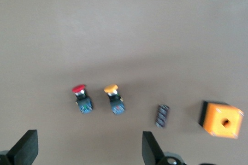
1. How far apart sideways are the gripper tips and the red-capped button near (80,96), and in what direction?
Laterally, the red-capped button near (80,96) lies away from the gripper tips by 5.3 cm left.
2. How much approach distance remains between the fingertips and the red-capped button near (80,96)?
Looking down the gripper's axis, the fingertips are behind the red-capped button near (80,96) by 33.8 cm.
